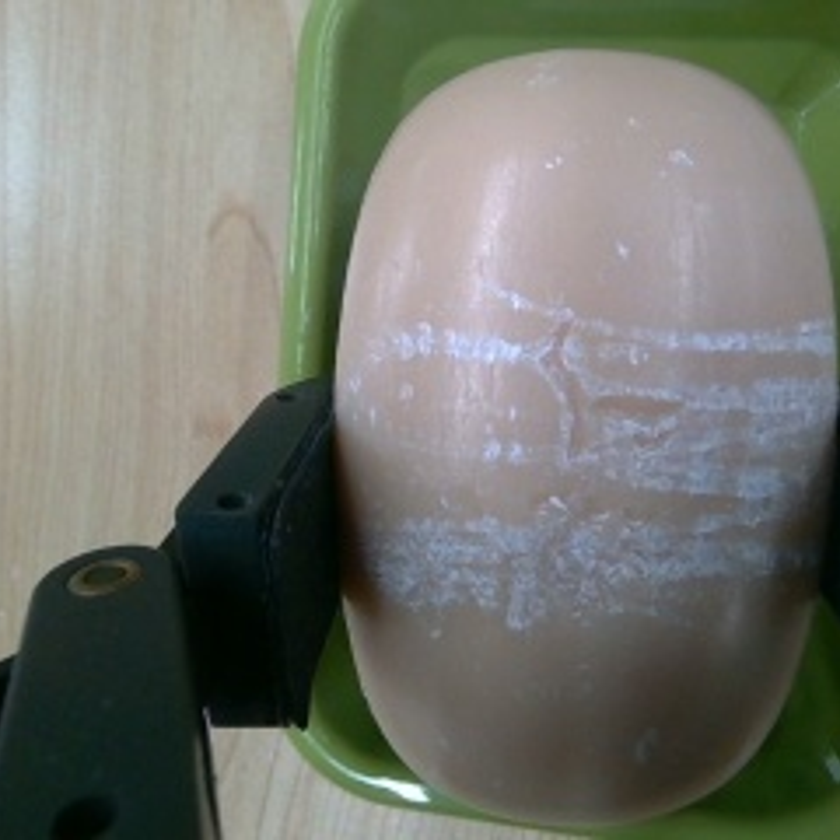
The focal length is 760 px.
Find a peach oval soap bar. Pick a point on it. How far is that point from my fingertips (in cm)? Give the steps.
Where the fingertips would meet: at (566, 463), depth ~ 11.2 cm
Peach oval soap bar: at (586, 341), depth ~ 7.3 cm
Forward = object depth - fingertip depth = 7.3 - 11.2 = -3.9 cm
Right of the fingertips ~ -0.2 cm
Down from the fingertips ~ -1.4 cm
Straight-line distance = sqrt(forward**2 + right**2 + down**2) = sqrt((-3.9)**2 + (-0.2)**2 + (-1.4)**2) = 4.1 cm
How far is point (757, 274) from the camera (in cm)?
7.7
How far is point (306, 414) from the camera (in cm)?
8.7
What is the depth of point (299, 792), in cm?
15.2
